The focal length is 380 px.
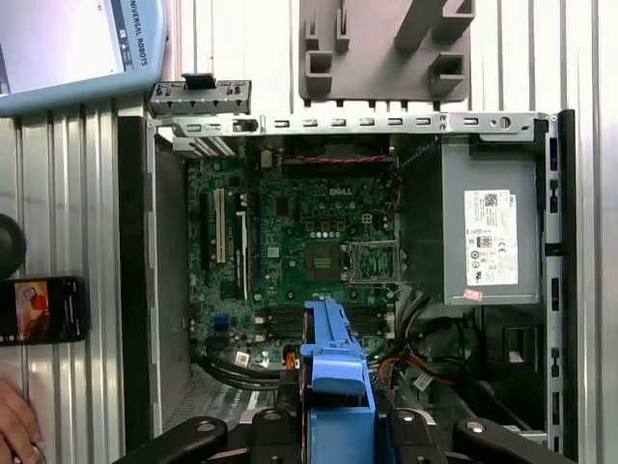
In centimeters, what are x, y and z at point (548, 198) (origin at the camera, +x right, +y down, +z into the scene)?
(19.1, -3.0, 30.1)

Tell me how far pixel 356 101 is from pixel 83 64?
0.32 metres

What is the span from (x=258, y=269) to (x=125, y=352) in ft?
0.59

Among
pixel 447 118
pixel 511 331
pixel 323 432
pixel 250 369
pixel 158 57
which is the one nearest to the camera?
pixel 323 432

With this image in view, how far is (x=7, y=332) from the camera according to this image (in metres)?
0.46

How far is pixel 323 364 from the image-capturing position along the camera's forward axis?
0.440 ft

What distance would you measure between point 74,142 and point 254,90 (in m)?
0.23

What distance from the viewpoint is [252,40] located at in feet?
1.52

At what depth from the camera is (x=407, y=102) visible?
1.530 feet

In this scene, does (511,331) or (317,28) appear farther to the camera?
(317,28)

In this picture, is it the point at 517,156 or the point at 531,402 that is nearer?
the point at 517,156

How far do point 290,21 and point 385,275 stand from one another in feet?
1.08

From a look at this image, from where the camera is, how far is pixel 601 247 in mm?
469

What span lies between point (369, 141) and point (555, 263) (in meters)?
0.18

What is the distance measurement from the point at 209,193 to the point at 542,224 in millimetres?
342

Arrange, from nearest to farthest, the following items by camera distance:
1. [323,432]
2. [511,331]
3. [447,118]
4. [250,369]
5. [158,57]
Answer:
[323,432] → [447,118] → [511,331] → [250,369] → [158,57]

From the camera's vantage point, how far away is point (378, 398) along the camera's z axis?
0.14 metres

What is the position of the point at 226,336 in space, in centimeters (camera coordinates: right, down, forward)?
(-9.6, 11.7, 44.5)

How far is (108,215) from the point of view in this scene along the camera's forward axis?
0.47 meters

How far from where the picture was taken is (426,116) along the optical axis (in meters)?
0.30

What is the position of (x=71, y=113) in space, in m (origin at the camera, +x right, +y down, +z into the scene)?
(-0.293, -0.151, 0.466)

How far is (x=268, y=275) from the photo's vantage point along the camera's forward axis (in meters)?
0.45

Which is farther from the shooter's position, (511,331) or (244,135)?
(511,331)
